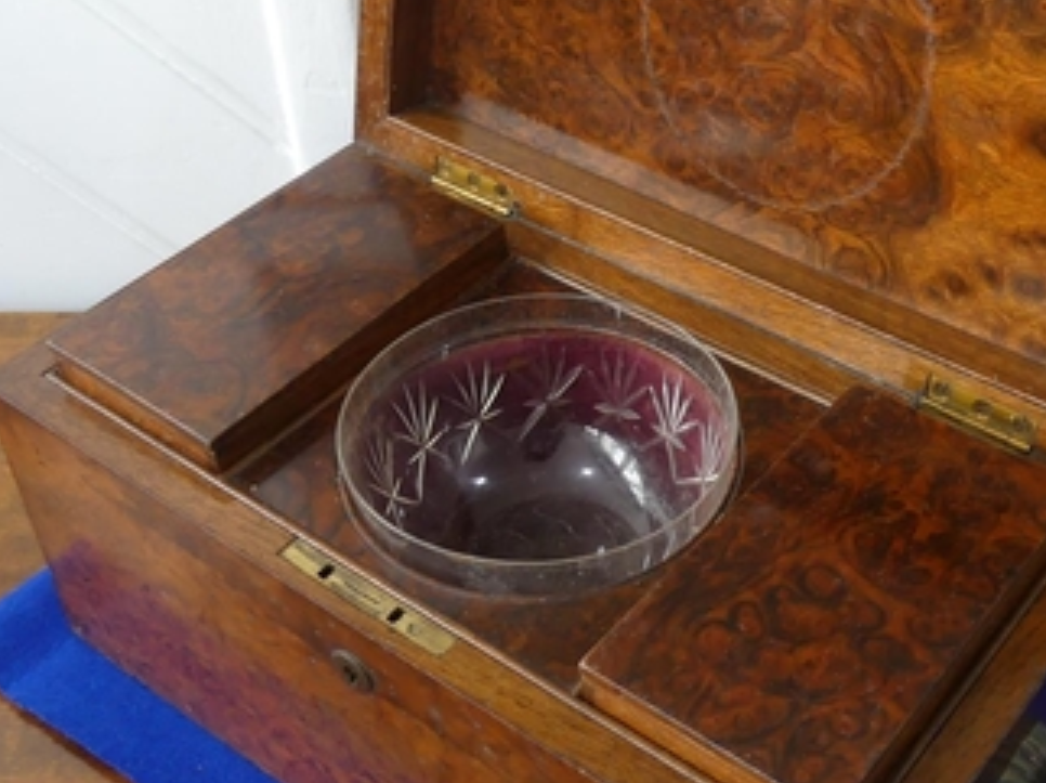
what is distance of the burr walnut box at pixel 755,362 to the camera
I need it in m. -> 0.706
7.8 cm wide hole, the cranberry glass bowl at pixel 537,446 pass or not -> no
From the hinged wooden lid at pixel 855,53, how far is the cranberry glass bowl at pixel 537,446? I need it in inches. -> 6.1
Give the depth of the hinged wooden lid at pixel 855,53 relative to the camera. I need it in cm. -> 67.3
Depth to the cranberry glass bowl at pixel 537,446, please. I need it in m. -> 0.736
